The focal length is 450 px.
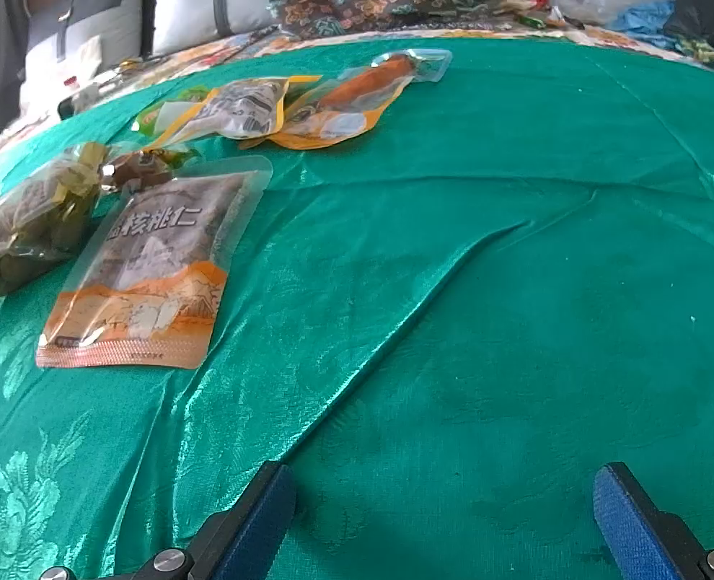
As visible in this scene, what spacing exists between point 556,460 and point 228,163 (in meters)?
0.25

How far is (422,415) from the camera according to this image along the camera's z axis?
128 millimetres

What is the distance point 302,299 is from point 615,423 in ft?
0.39

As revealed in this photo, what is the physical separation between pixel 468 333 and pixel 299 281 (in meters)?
0.07

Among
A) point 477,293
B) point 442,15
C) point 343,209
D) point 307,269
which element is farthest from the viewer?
point 442,15

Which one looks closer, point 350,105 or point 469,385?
point 469,385

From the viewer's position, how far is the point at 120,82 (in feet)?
3.27

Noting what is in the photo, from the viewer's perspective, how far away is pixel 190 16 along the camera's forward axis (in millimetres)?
1067

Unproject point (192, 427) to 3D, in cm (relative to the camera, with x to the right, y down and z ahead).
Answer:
(-5.7, 4.4, 13.8)

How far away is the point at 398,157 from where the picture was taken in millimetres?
241

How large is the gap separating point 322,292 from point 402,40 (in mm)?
426

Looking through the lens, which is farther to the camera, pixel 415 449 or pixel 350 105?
pixel 350 105

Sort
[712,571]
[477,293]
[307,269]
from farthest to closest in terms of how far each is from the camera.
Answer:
1. [307,269]
2. [477,293]
3. [712,571]

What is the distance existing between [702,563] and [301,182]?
0.23 metres

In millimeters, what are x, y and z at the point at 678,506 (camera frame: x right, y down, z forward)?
(89, 59, 90)

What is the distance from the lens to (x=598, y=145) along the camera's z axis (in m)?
0.23

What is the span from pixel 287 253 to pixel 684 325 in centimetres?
16.5

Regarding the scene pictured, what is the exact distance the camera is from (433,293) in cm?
16.2

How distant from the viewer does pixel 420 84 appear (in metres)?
0.33

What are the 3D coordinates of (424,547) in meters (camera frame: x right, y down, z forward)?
(0.016, 0.066, 0.100)

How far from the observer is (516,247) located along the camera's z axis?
0.572ft

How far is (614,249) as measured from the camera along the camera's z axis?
16.6cm

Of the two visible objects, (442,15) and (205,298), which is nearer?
(205,298)
